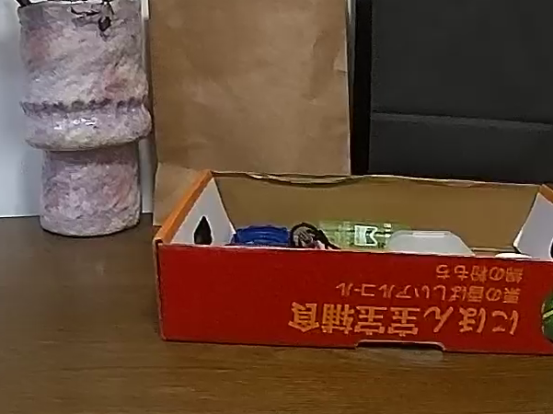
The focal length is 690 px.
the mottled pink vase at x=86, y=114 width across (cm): 12.6
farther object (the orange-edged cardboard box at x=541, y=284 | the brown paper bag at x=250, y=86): brown paper bag
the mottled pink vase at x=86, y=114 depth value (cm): 63.2
